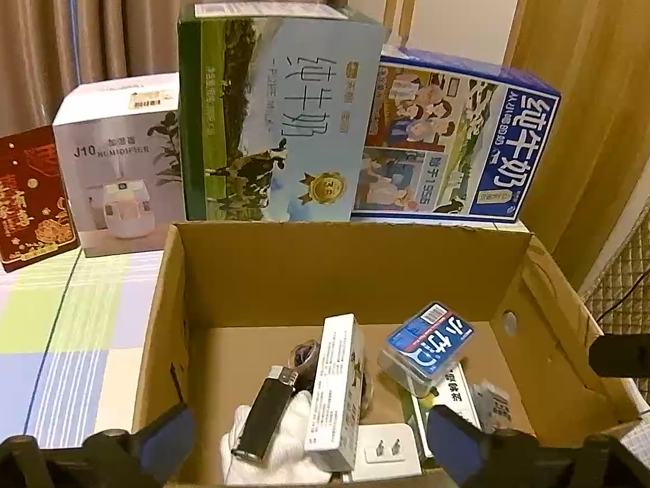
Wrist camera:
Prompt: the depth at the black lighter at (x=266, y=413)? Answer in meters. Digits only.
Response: 0.294

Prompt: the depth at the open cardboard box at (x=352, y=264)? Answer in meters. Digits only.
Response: 0.370

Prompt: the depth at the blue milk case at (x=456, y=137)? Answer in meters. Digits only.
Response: 0.496

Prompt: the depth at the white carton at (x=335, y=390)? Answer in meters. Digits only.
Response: 0.309

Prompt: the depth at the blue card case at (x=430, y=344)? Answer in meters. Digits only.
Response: 0.347

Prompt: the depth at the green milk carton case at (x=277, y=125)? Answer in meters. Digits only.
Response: 0.411

